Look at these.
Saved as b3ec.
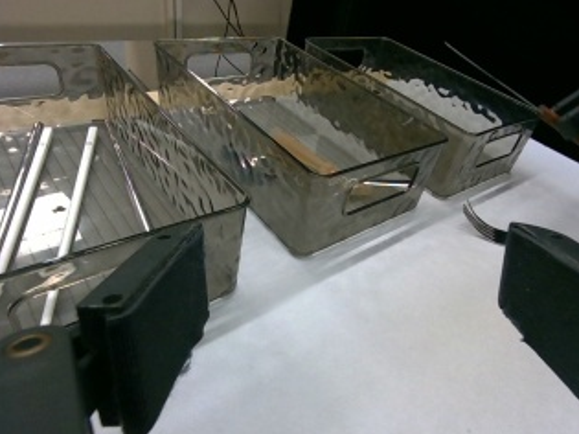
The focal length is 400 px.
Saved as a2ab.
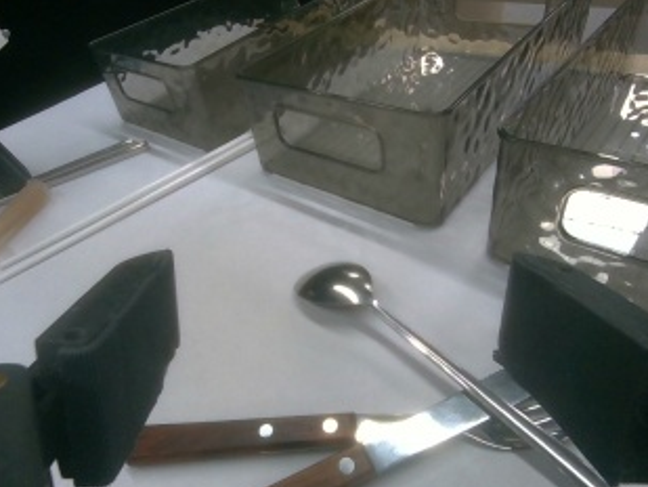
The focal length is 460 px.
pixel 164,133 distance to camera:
41.3 centimetres
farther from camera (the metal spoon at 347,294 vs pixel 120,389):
The metal spoon at 347,294
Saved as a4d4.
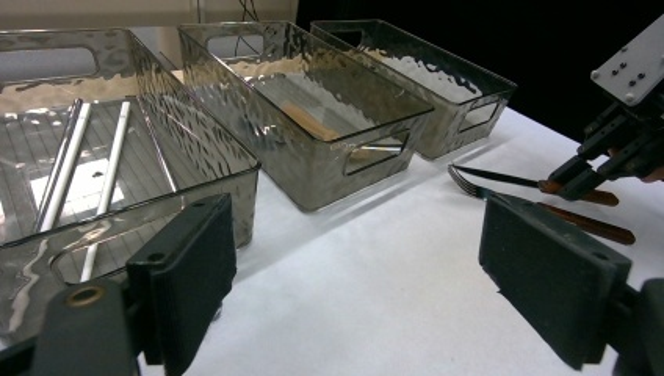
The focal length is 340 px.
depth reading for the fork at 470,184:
37.3 centimetres
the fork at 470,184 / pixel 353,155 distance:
14.5 centimetres
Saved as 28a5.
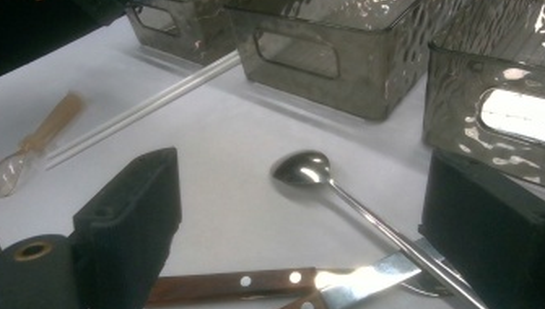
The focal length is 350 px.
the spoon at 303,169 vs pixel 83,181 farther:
Pixel 83,181
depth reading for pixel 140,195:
7.3 centimetres
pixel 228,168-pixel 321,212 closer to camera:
Pixel 321,212
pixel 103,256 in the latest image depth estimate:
6.5 centimetres
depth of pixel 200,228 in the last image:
23.4 centimetres
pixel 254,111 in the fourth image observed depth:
31.2 centimetres
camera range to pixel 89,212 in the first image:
31.0 centimetres
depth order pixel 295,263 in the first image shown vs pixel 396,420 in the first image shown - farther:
Pixel 295,263 in the first image shown
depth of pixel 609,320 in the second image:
7.3 centimetres
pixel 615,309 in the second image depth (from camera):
7.6 centimetres
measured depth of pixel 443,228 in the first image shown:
36.1 centimetres
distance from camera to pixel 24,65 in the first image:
34.9 centimetres
